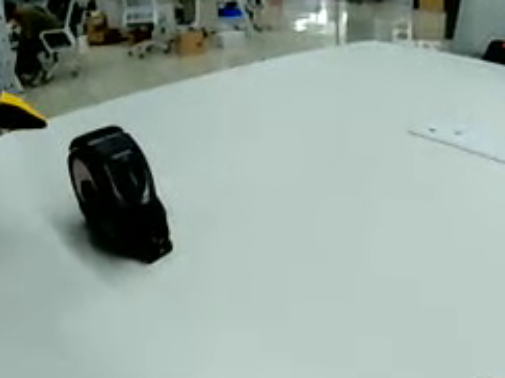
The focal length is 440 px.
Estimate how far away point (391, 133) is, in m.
0.523
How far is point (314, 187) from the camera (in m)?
0.406
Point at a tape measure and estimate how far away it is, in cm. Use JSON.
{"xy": [123, 190], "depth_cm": 30.7}
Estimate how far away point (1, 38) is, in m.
0.933
